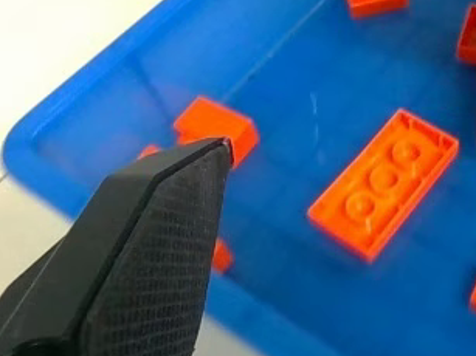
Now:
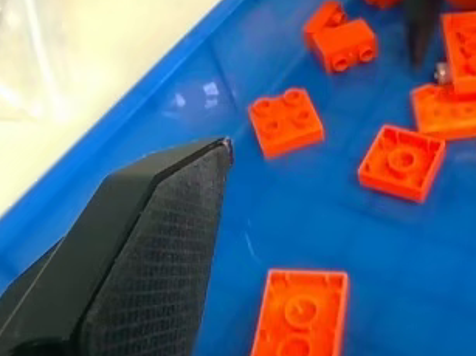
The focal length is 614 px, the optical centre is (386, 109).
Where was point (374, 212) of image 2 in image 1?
[446, 73]
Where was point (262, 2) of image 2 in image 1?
out of view
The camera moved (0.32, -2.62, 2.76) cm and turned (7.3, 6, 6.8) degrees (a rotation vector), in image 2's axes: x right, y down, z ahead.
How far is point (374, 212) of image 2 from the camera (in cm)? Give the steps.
In image 1: (446, 73)
Lens distortion: small
With the camera's turn undone = (446, 73) rotated by (-7.3, -6, -6.8) degrees = (382, 148)
Disparity in y = 148 - 212 = -64 px
Pixels from centre = 148 - 109 = 39 px
Depth = (focal length · move down - pixels from centre · move ahead) / disparity = (614 · (-2.62) - 39 · 2.76) / (-64) = (-1608.68 - 107.64) / (-64) = -1716.32 / (-64) = 26.8 cm
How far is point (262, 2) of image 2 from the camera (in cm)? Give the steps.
In image 1: out of view, so can't triangulate
Estimated depth ≈ 29.8 cm
